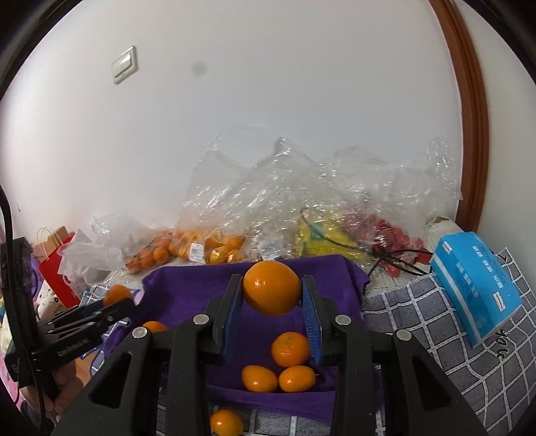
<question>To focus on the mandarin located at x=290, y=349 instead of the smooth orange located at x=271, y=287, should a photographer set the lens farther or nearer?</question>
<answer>farther</answer>
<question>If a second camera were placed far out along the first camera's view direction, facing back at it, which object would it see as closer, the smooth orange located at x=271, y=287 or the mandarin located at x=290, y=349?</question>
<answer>the mandarin</answer>
